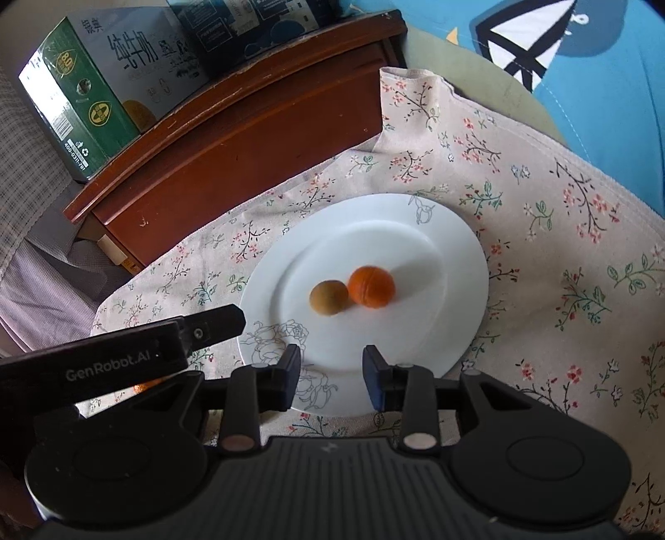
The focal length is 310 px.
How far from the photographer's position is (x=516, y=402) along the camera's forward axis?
0.07m

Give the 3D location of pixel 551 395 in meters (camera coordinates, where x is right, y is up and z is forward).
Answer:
(0.134, -0.069, 0.140)

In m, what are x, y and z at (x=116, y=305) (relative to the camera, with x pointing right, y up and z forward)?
(-0.337, -0.042, 0.410)

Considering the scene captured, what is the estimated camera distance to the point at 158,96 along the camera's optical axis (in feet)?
1.04

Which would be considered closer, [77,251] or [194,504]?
[194,504]

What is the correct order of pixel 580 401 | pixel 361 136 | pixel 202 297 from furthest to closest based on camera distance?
pixel 361 136
pixel 202 297
pixel 580 401

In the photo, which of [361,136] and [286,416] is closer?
[286,416]

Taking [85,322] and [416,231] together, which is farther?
[85,322]

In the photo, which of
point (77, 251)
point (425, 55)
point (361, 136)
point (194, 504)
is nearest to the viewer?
point (194, 504)

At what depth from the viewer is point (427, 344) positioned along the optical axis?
0.19 m

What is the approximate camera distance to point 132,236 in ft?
1.26

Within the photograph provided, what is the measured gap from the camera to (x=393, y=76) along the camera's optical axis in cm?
25.2

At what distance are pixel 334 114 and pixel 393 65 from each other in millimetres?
97

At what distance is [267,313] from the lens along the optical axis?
0.26 metres

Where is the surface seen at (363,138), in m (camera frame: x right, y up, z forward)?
(0.045, 0.177, 0.358)

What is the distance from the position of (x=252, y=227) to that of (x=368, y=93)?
21.2 centimetres

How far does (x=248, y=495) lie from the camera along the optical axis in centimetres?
4.2

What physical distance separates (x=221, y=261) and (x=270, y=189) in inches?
4.51

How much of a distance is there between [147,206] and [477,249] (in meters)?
0.39

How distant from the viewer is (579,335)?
15.0 cm

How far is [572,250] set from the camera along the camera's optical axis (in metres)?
0.16

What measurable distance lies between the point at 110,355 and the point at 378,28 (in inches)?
14.17

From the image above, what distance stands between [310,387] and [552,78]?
24.7 centimetres
